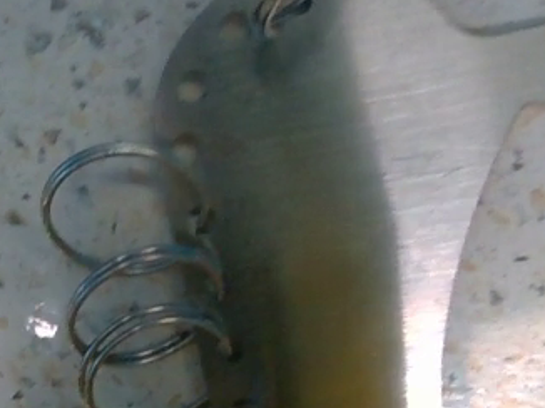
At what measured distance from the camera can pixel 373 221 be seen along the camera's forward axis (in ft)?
0.312

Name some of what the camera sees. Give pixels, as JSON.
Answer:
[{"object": "keyring", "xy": [363, 243]}]

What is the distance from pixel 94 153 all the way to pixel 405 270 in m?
0.048

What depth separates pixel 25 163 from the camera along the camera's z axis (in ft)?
0.301

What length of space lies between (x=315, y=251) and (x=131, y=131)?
0.104 ft

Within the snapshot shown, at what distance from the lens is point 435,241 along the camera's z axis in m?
0.096

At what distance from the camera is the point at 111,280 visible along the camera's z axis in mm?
96

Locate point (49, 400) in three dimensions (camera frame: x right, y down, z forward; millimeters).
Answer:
(-36, 32, 101)

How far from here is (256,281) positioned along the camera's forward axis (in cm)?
9.7

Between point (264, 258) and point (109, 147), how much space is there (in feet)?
0.091

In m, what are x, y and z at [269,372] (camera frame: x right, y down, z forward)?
(-0.001, 0.026, 0.100)

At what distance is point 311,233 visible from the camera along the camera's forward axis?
0.312 feet

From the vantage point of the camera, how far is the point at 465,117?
9.2 cm

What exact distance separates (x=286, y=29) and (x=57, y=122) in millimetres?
35

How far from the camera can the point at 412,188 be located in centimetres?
9.4
